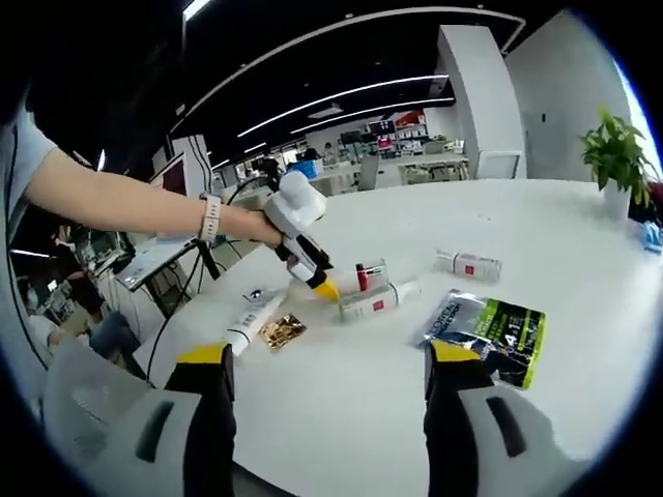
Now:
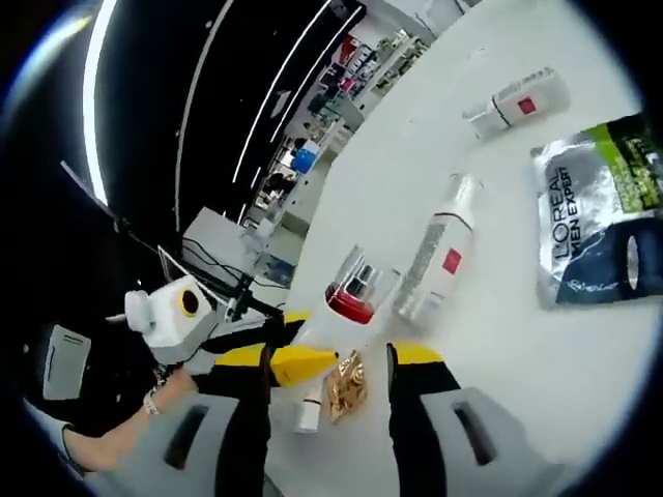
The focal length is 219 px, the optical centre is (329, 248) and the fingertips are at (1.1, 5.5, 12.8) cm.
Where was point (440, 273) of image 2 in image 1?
[369, 306]
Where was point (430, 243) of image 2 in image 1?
[375, 292]
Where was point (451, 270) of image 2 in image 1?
[374, 308]
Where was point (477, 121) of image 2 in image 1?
[440, 258]
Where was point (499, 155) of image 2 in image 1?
[437, 281]
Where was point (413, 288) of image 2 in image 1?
[355, 302]
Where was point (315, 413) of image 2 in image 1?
[241, 341]
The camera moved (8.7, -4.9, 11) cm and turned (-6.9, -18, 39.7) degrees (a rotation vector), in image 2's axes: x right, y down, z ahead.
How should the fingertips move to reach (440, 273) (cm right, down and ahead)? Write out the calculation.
Same point in image 1: (369, 306)
Lens distortion: small
Without the rotation = (369, 306) rotated by (6.9, 18, -39.7) degrees = (464, 218)
Parallax in y = 218 - 273 = -55 px
Pixels from centre = 218 - 248 = -30 px
Depth = (focal length * move down - pixels from centre * move ahead) / parallax = (219 * (-4.9) - (-30) * 11) / (-55) = (-1073.1 - (-330)) / (-55) = -743.1 / (-55) = 13.5 cm
Right of the camera ≈ 7.6 cm
Down from the camera ≈ 1.8 cm
Offset = (right, down, depth) - fingertips = (7.6, 1.8, 13.5) - (1.1, 5.5, 12.8) = (6.5, -3.7, 0.7) cm
Is that point where the fingertips would close? no
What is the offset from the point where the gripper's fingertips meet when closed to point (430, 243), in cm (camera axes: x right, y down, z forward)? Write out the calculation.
Same point in image 1: (375, 292)
Lens distortion: small
Without the rotation = (375, 292) rotated by (6.9, 18, -39.7) degrees = (460, 202)
Parallax in y = 202 - 243 = -41 px
Pixels from centre = 202 - 248 = -46 px
Depth = (focal length * move down - pixels from centre * move ahead) / parallax = (219 * (-4.9) - (-46) * 11) / (-41) = (-1073.1 - (-506)) / (-41) = -567.1 / (-41) = 13.8 cm
Right of the camera ≈ 6.9 cm
Down from the camera ≈ -0.3 cm
Offset = (right, down, depth) - fingertips = (6.9, -0.3, 13.8) - (1.1, 5.5, 12.8) = (5.8, -5.8, 1.0) cm
Is that point where the fingertips would close? no
